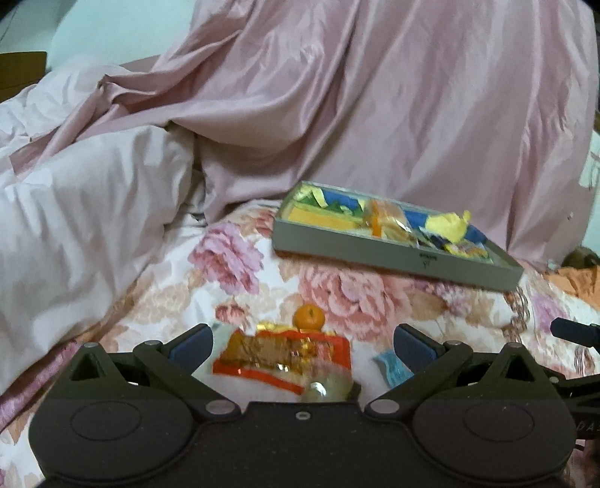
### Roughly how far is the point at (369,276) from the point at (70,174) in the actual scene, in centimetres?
Looks like 35.3 cm.

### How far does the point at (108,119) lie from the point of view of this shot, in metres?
About 0.331 m from the camera.

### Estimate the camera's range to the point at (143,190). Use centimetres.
I'd say 28.5 cm.

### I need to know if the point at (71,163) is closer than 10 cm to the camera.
No.

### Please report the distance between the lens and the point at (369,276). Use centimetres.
Estimated at 34.0 cm.

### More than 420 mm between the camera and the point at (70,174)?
No.

